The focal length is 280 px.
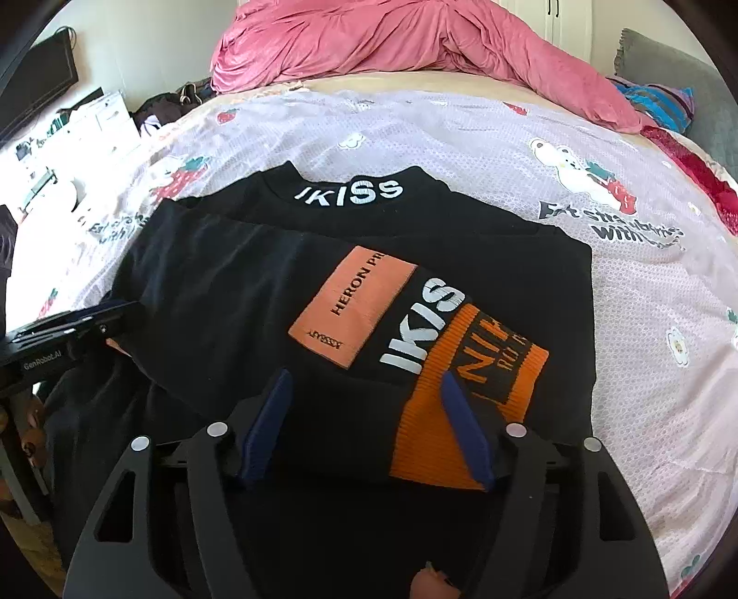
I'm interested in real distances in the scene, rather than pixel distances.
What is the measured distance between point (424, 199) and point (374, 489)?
189 mm

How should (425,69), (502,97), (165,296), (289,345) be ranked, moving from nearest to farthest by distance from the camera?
1. (289,345)
2. (165,296)
3. (502,97)
4. (425,69)

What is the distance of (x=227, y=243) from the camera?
0.628ft

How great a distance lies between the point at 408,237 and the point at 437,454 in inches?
5.15

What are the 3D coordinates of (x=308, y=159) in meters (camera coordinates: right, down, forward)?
(-0.064, -0.157, 0.277)

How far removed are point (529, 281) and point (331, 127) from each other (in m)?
0.318

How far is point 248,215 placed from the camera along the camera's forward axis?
21.8cm

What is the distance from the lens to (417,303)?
141mm

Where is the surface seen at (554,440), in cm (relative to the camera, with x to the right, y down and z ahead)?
(8.4, 6.2, 9.5)

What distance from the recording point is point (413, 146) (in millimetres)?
273

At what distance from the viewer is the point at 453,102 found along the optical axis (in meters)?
0.392

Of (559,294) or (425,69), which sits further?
(425,69)

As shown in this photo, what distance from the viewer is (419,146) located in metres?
0.273

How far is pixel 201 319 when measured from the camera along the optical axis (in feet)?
0.490

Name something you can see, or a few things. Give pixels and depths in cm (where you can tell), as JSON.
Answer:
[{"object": "crumpled pink duvet", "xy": [391, 46]}, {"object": "orange cuff", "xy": [431, 434], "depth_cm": 10.0}]

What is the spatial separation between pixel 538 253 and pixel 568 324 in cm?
5.4

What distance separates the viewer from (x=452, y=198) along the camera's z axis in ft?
0.649

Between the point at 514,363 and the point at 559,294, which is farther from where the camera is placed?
the point at 559,294
